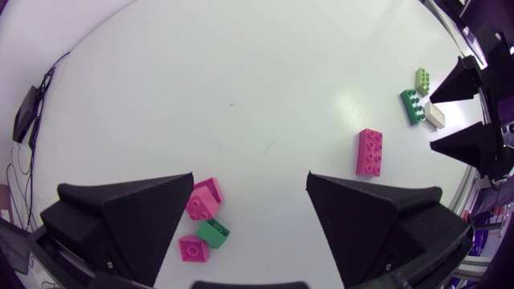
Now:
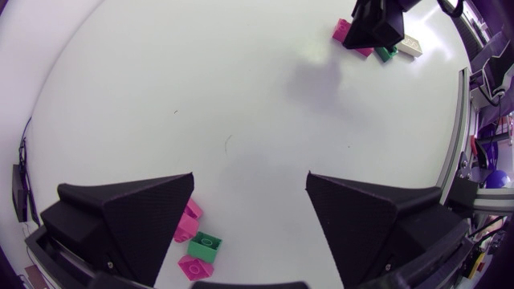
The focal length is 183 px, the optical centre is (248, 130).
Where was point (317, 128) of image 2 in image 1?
[345, 161]
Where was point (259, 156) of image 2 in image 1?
[291, 168]
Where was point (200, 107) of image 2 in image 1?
[255, 109]
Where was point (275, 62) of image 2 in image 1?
[327, 95]
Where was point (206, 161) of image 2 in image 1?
[244, 157]
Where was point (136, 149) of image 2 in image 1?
[180, 123]
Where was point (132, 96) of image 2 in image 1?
[192, 75]
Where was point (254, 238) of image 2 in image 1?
[259, 239]
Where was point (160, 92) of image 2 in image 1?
[221, 82]
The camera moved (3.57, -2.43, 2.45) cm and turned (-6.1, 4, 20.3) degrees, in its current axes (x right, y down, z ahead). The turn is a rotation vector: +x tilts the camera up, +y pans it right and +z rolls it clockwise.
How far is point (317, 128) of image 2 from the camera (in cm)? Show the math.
In image 1: (345, 161)
Lens distortion: too large to triangulate
Depth by eye ≈ 20.5 cm
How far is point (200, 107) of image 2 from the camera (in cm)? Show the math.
In image 1: (255, 109)
Lens distortion: small
Corrected for the turn = (255, 109) rotated by (6.1, -4, -20.3) degrees = (231, 90)
Shift in x = 231 − 200 = 31 px
Pixels from centre = 231 − 248 = -17 px
Depth = (focal length × move right − pixels from centre × move ahead) / shift = (183 × 3.57 − (-17) × 2.45) / 31 = (653.31 − (-41.65)) / 31 = 694.96 / 31 = 22.4 cm
